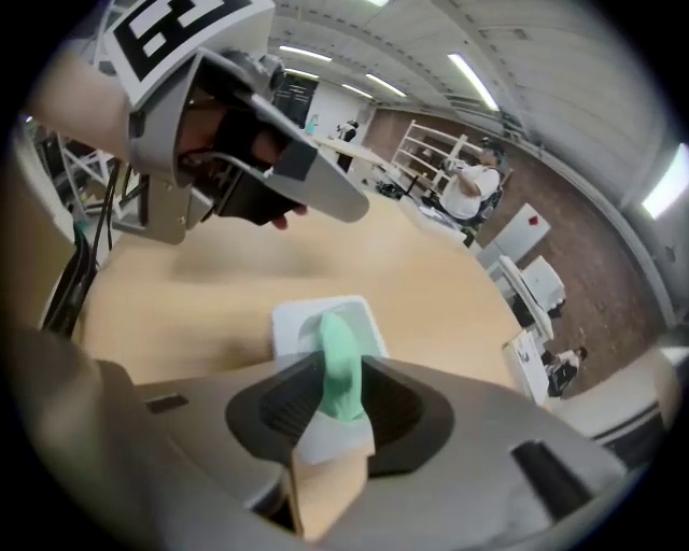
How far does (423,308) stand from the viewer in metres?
0.271

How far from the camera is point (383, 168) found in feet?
15.358

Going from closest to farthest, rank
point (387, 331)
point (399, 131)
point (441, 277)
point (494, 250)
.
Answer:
1. point (387, 331)
2. point (441, 277)
3. point (494, 250)
4. point (399, 131)

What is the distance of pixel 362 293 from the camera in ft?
0.798

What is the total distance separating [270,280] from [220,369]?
12.0 centimetres

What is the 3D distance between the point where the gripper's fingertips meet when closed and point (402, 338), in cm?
14.7

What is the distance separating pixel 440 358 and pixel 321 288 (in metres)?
0.214

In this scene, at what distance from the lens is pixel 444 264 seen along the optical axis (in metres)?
0.410

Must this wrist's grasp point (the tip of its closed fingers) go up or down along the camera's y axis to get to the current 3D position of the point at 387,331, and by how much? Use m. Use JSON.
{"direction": "down", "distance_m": 0.029}

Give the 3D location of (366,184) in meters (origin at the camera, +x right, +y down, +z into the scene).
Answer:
(0.486, -1.965, 3.314)

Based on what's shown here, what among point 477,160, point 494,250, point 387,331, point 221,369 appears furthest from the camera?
point 477,160

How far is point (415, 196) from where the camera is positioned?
389.9 centimetres

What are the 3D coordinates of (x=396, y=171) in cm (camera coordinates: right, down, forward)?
(167.6, -327.3, 459.5)

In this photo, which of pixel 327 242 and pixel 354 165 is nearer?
pixel 327 242

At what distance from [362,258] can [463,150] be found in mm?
4557

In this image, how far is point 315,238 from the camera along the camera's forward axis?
0.289m

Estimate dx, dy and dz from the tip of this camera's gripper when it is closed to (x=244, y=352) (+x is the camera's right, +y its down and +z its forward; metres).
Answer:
(-0.094, 0.027, 0.034)

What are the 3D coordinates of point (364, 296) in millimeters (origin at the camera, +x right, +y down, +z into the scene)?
(30, 35, 241)

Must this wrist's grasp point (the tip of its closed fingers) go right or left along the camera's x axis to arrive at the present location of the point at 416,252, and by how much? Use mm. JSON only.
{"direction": "right", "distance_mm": 187}

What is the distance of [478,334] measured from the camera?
11.09 inches

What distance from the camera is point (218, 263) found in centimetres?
18.6

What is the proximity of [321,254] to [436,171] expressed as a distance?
4.246 metres

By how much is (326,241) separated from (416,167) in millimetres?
5035

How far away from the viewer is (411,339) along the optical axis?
0.722ft

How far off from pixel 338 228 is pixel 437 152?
4444mm

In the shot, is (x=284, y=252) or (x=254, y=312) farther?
(x=284, y=252)

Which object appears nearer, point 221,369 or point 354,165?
point 221,369
